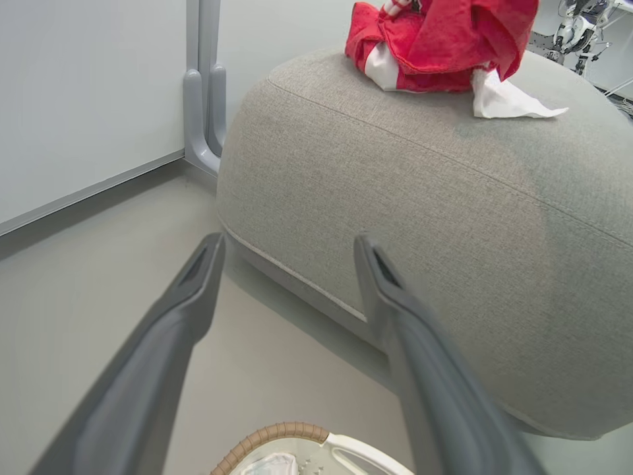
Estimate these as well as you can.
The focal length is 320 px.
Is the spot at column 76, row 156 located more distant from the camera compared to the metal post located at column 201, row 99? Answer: no
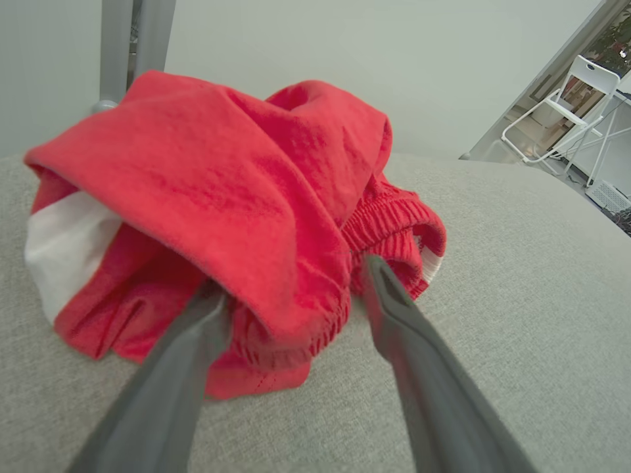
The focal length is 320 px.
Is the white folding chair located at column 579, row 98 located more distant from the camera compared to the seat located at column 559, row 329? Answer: yes
